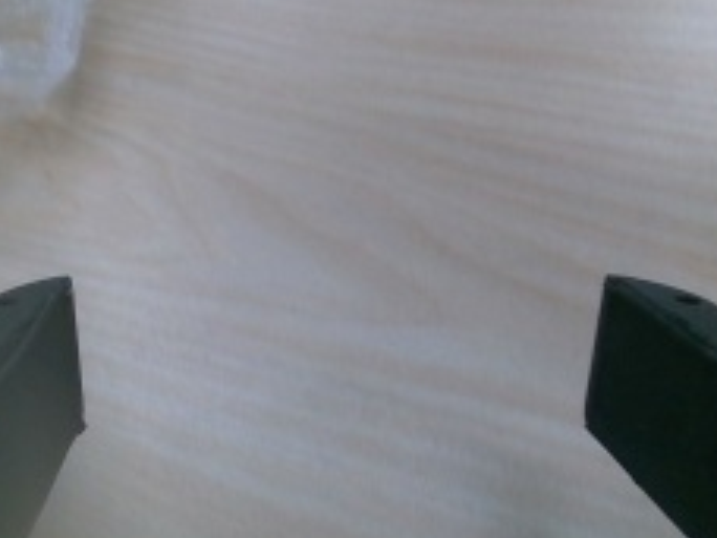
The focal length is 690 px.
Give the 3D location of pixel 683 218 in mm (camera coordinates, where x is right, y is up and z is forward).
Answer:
(74, 12, 168)

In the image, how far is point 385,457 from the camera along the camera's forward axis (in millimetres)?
141

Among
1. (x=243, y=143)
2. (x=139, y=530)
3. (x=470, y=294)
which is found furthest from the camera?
(x=243, y=143)

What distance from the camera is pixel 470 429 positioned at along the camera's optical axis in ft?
0.472

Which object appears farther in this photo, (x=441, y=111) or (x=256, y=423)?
(x=441, y=111)

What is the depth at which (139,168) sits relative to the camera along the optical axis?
0.593 feet

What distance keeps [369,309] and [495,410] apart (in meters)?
0.035

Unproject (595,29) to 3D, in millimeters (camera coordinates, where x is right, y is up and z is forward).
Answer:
(65, 66, 198)

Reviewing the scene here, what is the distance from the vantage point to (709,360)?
82 mm

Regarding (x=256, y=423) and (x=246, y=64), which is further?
(x=246, y=64)

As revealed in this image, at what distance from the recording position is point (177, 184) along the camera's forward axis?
17.7 centimetres

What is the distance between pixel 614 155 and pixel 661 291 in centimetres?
9.0

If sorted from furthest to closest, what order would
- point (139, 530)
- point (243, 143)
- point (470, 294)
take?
point (243, 143)
point (470, 294)
point (139, 530)

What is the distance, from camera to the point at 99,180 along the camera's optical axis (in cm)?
17.9

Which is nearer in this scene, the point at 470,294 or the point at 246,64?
the point at 470,294

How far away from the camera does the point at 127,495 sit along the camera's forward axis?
13.7 centimetres

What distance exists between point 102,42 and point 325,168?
89 mm

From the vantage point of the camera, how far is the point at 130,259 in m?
0.166

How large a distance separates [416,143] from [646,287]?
95 mm

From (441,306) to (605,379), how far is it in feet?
0.196

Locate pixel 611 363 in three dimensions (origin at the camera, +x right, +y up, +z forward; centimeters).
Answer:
(3.4, -1.3, 9.9)

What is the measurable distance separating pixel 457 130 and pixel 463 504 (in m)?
0.095

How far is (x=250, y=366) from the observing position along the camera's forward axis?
0.151 meters
